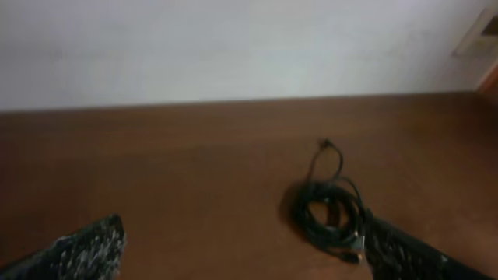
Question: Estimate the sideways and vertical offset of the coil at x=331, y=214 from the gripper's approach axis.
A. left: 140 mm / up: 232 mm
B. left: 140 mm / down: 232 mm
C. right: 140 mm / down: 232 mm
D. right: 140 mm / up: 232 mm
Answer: C

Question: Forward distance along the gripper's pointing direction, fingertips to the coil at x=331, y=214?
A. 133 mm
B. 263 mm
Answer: B

